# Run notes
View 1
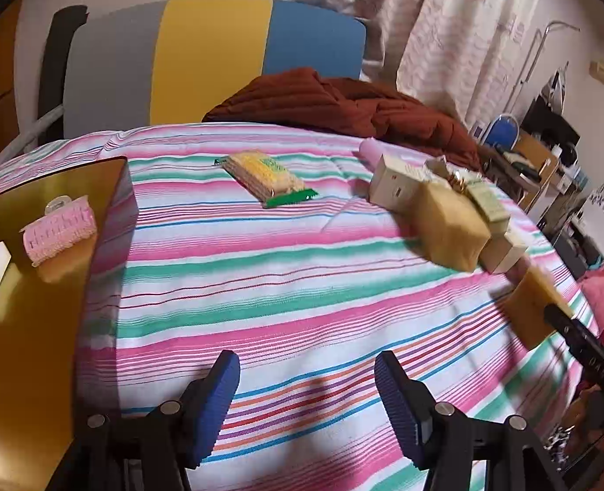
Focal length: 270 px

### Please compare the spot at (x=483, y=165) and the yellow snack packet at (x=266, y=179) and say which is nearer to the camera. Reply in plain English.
Pretty sure it's the yellow snack packet at (x=266, y=179).

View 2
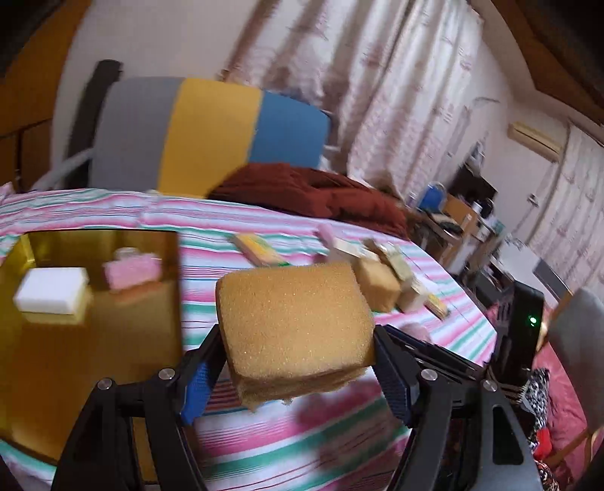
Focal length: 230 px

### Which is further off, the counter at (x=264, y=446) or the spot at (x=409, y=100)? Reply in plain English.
The farther one is the spot at (x=409, y=100).

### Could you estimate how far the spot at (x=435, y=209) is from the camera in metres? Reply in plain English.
Maybe 1.796 m.

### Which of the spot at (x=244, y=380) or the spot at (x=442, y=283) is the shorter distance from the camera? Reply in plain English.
The spot at (x=244, y=380) is closest.

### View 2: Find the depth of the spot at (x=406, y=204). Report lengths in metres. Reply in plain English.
1.295 m or so.

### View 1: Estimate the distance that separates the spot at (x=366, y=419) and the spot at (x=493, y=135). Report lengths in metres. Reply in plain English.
Just about 2.032 m.

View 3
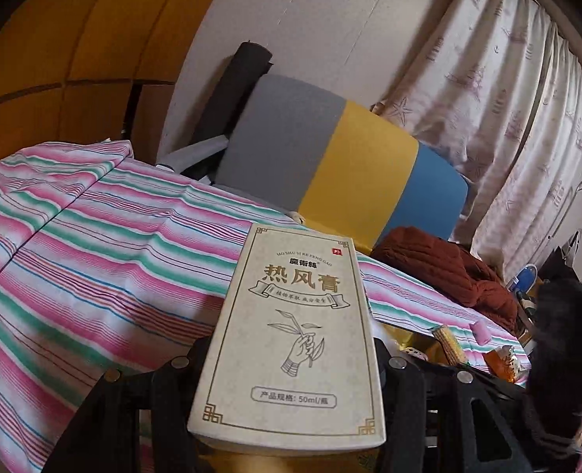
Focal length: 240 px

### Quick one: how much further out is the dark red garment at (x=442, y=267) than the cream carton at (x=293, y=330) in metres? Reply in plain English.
by 0.451 m

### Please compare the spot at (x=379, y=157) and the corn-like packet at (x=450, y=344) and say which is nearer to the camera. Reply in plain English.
The closer one is the corn-like packet at (x=450, y=344).

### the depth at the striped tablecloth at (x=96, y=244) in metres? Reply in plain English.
Close to 0.226 m.

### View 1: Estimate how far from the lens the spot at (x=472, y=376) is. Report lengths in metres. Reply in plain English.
0.158 m.

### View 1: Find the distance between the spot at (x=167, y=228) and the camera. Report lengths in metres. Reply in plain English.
0.206 m.

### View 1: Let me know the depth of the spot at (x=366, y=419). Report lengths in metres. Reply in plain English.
Its depth is about 0.126 m.

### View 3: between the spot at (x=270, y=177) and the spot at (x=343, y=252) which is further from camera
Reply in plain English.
The spot at (x=270, y=177) is the more distant one.

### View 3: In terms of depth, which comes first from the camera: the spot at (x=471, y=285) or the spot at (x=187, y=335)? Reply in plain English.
The spot at (x=187, y=335).

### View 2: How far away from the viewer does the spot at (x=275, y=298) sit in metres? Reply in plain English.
Its depth is about 0.104 m.

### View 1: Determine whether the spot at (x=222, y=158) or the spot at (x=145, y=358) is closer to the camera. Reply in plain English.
The spot at (x=145, y=358) is in front.

